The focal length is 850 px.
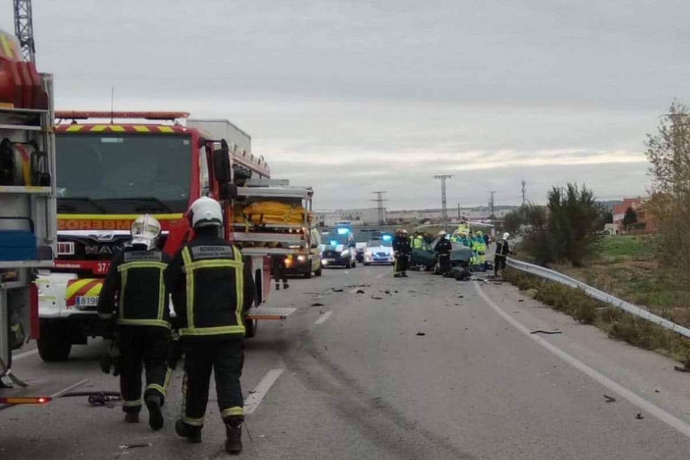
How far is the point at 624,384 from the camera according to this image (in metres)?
9.19

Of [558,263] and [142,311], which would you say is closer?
[142,311]

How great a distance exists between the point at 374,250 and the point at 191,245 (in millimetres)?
37031

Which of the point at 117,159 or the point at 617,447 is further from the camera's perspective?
the point at 117,159

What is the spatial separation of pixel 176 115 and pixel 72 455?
227 inches

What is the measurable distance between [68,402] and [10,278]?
9.07 ft

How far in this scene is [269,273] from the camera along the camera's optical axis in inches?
540

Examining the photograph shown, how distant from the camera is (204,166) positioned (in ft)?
35.7

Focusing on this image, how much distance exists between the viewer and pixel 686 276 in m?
20.1

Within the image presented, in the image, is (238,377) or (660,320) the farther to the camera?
(660,320)

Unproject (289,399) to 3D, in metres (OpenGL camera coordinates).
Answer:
(-0.56, -1.70, -8.55)

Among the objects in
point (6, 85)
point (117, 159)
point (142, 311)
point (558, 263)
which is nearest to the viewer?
point (6, 85)

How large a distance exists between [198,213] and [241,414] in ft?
5.20

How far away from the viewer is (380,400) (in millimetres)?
8445

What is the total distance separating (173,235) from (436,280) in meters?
19.8

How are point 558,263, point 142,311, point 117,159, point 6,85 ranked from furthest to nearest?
point 558,263 > point 117,159 > point 142,311 > point 6,85

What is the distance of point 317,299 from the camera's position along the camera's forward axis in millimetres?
21531

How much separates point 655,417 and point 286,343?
6460 mm

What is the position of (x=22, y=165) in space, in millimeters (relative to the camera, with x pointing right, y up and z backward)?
(-2368, 470, -6246)

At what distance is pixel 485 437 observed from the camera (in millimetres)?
6938

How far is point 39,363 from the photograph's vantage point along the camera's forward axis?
1081 centimetres

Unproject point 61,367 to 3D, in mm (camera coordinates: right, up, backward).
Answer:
(-3493, -1688, -10484)

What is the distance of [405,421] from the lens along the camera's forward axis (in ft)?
24.7
